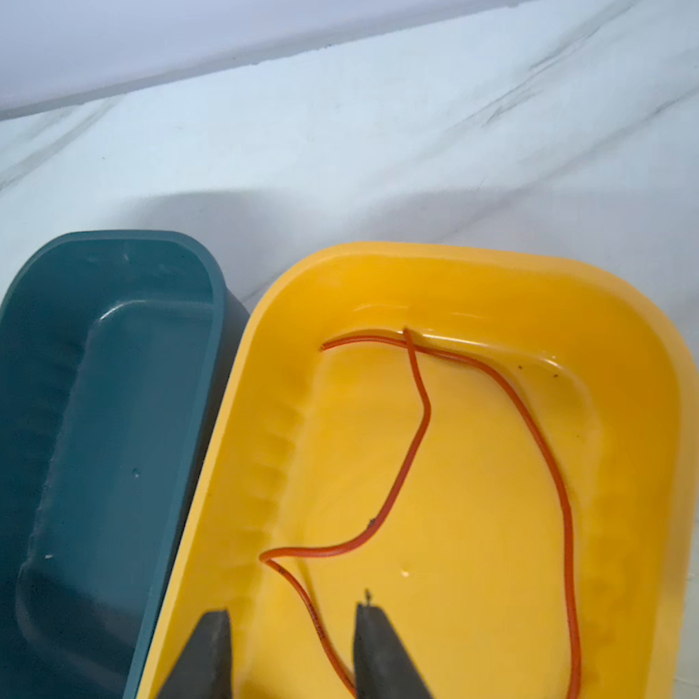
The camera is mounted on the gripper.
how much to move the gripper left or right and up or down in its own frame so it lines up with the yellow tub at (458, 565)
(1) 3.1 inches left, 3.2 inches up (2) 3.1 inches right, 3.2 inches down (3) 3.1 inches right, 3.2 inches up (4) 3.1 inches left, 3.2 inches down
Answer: 2
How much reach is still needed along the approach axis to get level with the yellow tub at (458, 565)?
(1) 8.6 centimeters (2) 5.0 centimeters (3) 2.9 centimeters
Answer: 1
